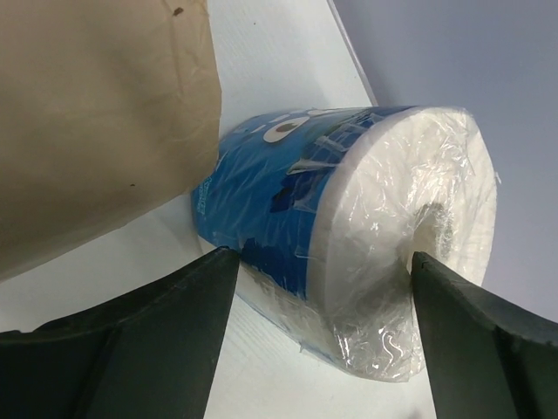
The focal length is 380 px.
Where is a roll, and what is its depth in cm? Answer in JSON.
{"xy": [343, 189], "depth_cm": 11.5}
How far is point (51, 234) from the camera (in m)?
0.083
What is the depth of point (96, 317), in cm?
7.8
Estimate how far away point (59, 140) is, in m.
0.071
